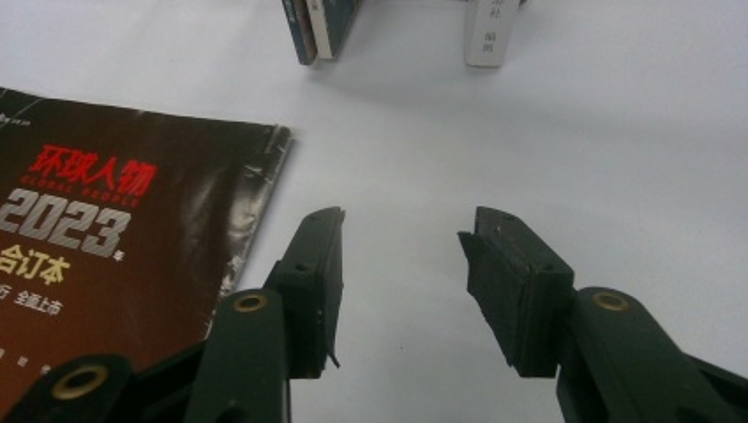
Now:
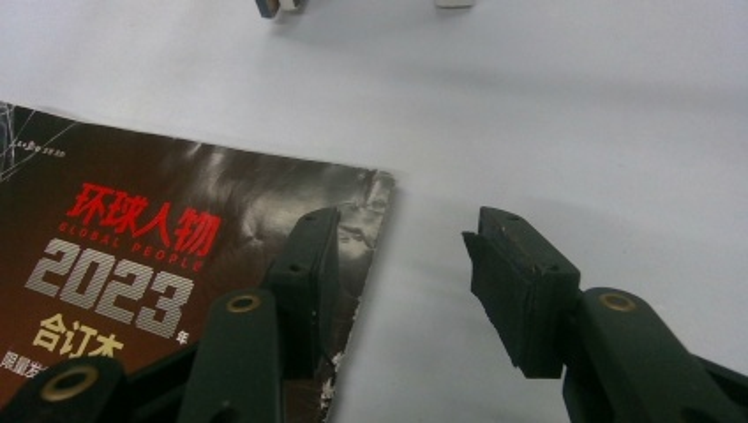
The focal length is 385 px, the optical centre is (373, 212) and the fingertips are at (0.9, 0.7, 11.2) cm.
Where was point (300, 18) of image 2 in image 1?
[335, 66]
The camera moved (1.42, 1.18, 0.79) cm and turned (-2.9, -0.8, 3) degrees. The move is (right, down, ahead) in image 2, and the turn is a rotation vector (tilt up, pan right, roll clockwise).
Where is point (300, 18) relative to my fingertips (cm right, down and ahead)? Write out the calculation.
In image 1: (335, 66)
Lens distortion: small
Corrected for the turn = (335, 66) rotated by (2.9, 0.8, -3) degrees = (331, 46)
Disparity in x = 331 − 300 = 31 px
Pixels from centre = 331 − 373 = -42 px
Depth = (focal length × move right − pixels from centre × move ahead) ÷ disparity = (385 × 1.42 − (-42) × 0.79) ÷ 31 = (546.7 − (-33.18)) ÷ 31 = 579.88 ÷ 31 = 18.7 cm
Right of the camera = (x − centre x) × depth ÷ focal length = (300 − 373) × 18.7 ÷ 385 = -3.5 cm
Down from the camera = (y − centre y) × depth ÷ focal length = (18 − 212) × 18.7 ÷ 385 = -9.4 cm
From the fingertips = (right, down, depth) − fingertips = (-3.5, -9.4, 18.7) − (0.9, 0.7, 11.2) = (-4.4, -10.1, 7.5) cm
Between the fingers? no
